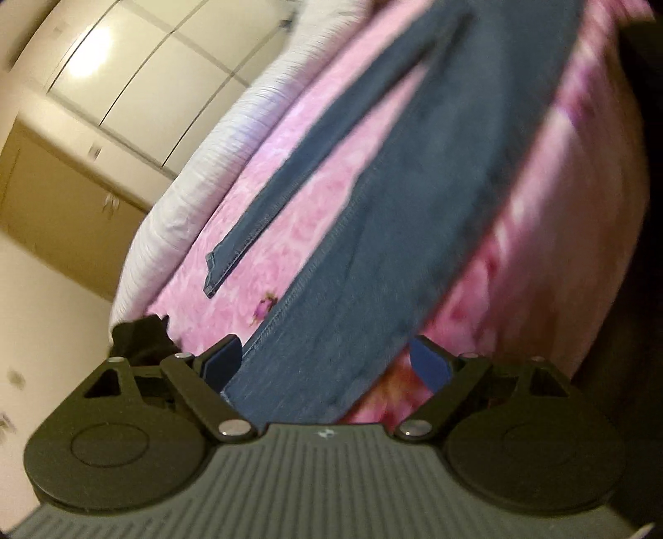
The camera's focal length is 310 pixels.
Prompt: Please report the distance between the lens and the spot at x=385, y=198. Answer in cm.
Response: 27.7 cm.

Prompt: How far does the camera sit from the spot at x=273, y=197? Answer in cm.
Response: 51.0 cm.

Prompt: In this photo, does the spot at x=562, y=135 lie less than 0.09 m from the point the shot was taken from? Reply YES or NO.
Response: NO.

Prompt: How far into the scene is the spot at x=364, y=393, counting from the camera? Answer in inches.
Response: 7.5 in.

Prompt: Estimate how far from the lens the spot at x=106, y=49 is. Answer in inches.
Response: 49.8 in.

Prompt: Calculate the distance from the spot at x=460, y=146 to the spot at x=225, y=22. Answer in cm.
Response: 220.7 cm.

